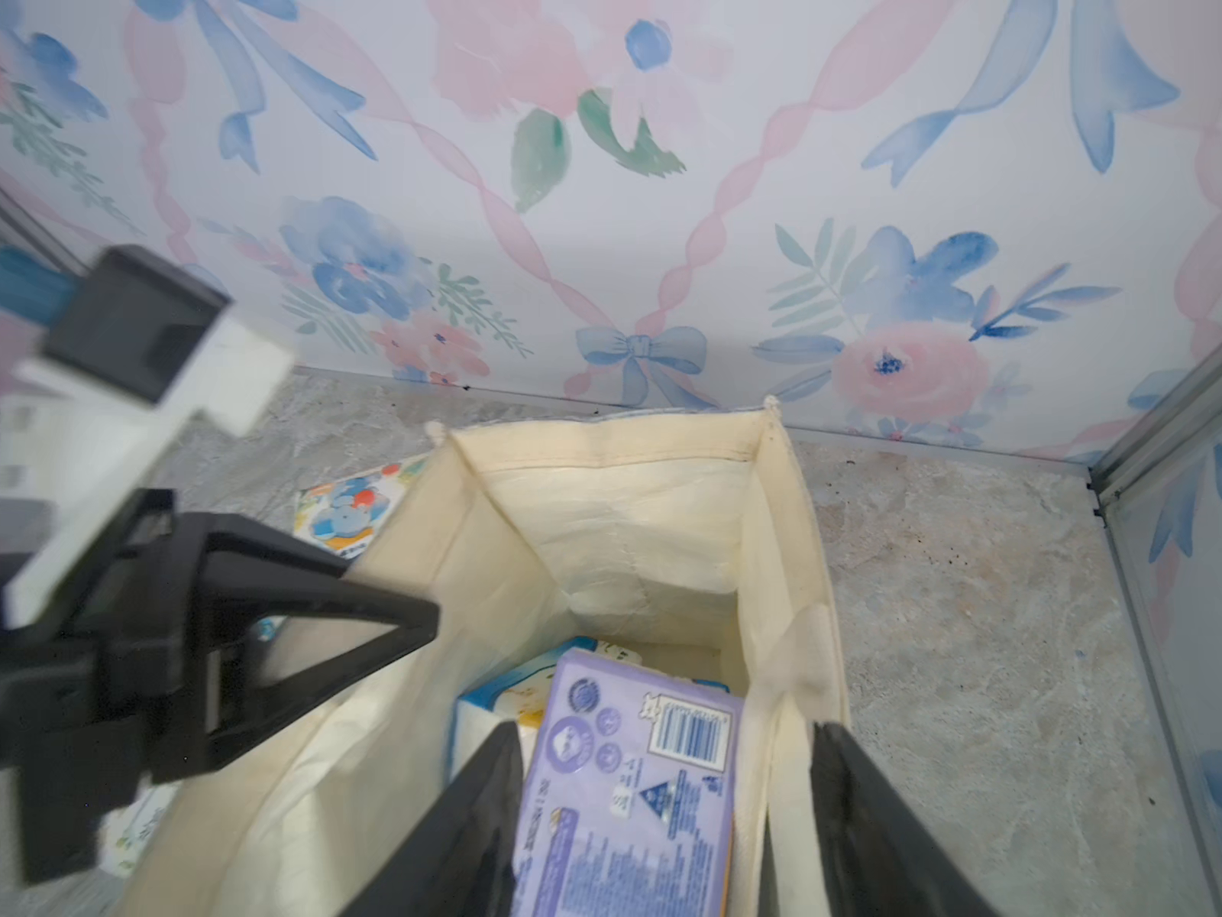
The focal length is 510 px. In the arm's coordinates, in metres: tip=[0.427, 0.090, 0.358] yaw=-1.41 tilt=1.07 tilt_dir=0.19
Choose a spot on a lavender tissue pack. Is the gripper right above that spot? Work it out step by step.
Lavender tissue pack: pixel (630, 778)
Where the gripper would land: (695, 806)
Offset right in the picture ≈ -0.031 m
Offset up in the picture ≈ 0.010 m
Picture right, in the arm's axes = (cos(yaw), sin(yaw)) = (cos(-1.41), sin(-1.41)) = (0.160, -0.987)
Picture up, in the arm's axes = (-sin(yaw), cos(yaw)) = (0.987, 0.160)
Move = offset right × picture right + offset up × picture up = -0.031 × (0.160, -0.987) + 0.010 × (0.987, 0.160) = (0.005, 0.032) m
New position = tip + move = (0.427, 0.090) + (0.005, 0.032) = (0.432, 0.122) m
Distance to move = √(0.005² + 0.032²) = 0.032 m
Lined up (within 0.02 m)? 0.032 ≥ 0.02, so no
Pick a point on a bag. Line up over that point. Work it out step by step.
Bag: pixel (630, 529)
Where the gripper would land: (695, 806)
Offset right in the picture ≈ -0.037 m
Offset up in the picture ≈ 0.124 m
Picture right, in the arm's axes = (cos(yaw), sin(yaw)) = (cos(-1.41), sin(-1.41)) = (0.160, -0.987)
Picture up, in the arm's axes = (-sin(yaw), cos(yaw)) = (0.987, 0.160)
Move = offset right × picture right + offset up × picture up = -0.037 × (0.160, -0.987) + 0.124 × (0.987, 0.160) = (0.116, 0.056) m
New position = tip + move = (0.427, 0.090) + (0.116, 0.056) = (0.543, 0.146) m
Distance to move = √(0.116² + 0.056²) = 0.129 m
Lined up already (within 0.02 m)? 0.129 ≥ 0.02, so no
